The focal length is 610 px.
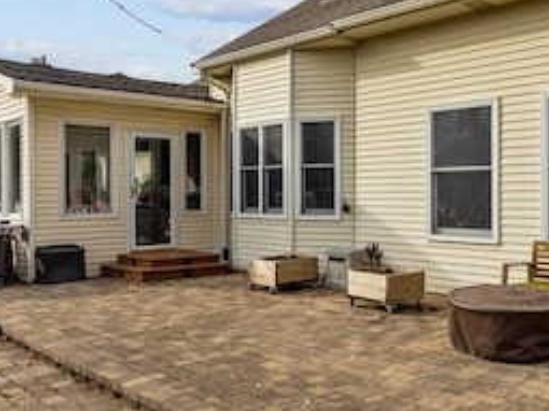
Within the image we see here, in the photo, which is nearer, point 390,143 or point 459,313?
point 459,313

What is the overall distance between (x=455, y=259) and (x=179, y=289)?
13.0 ft

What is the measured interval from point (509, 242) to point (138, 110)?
705 centimetres

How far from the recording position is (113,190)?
1125 cm

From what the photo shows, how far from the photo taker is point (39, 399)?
16.1ft

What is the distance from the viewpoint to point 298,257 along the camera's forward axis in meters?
9.28

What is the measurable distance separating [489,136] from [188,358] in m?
4.23

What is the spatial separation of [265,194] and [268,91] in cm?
166

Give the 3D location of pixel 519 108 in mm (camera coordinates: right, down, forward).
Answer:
(2857, -1131, 6661)

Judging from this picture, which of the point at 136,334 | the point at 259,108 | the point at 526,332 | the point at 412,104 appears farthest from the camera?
the point at 259,108

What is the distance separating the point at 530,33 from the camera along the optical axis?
21.3 feet

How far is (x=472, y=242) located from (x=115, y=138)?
6.61 metres

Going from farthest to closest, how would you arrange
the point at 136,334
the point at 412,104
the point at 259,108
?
the point at 259,108 → the point at 412,104 → the point at 136,334

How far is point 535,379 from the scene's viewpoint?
13.8 ft

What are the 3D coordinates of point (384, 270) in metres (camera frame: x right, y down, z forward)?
(1.46, 0.84, 7.86)

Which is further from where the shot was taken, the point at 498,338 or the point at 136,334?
the point at 136,334

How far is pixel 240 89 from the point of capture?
34.7ft

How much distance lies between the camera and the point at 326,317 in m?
6.75

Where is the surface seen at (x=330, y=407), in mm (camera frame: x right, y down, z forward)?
(385, 1292, 3966)

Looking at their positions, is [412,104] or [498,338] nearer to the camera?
[498,338]

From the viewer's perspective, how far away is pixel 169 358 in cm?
537

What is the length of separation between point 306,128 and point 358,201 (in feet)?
4.66

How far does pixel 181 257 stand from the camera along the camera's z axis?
35.4 ft
